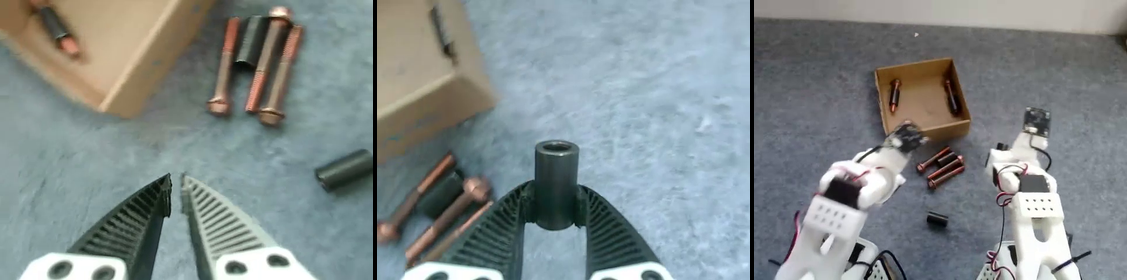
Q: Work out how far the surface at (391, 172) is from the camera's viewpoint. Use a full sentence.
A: From the lens, the surface at (391, 172) is about 20.0 cm away.
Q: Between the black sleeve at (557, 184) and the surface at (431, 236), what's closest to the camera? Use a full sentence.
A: Out of the black sleeve at (557, 184) and the surface at (431, 236), closest to the camera is the black sleeve at (557, 184).
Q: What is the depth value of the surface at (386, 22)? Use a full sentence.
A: Relative to the camera, the surface at (386, 22) sits at a depth of 22.1 cm.
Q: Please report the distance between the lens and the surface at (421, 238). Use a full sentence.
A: The depth of the surface at (421, 238) is 18.0 cm.
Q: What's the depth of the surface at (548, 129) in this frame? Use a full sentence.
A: The distance between the camera and the surface at (548, 129) comes out to 18.5 cm.
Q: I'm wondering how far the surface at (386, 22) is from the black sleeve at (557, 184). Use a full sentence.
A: The black sleeve at (557, 184) and the surface at (386, 22) are 22.1 cm apart.
